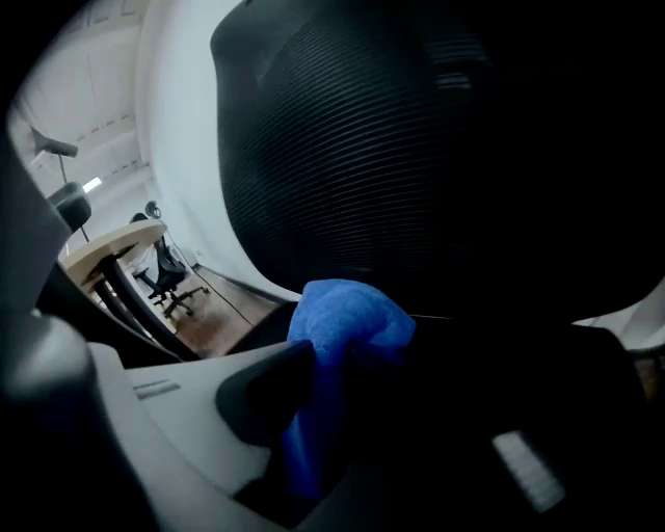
Estimate depth: the point at x=243, y=368. Report lengths in millimeters.

Roughly 53 mm from the viewpoint.

Kindly provide the distance between the point at x=243, y=368 and the blue cloth at x=338, y=343. Report lengths in millimeters.

Looks like 57 mm.

How far does the blue cloth at x=338, y=343 lie from the point of view of this shot, in millimeters?

Roughly 93 mm.

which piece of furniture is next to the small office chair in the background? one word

table

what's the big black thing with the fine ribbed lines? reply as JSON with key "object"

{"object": "chair backrest"}

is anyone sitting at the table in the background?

no, nobody there

how far is the point at x=345, y=342 from the point at x=255, y=358 in real life
Report lengths in millimeters.

55 mm or so.

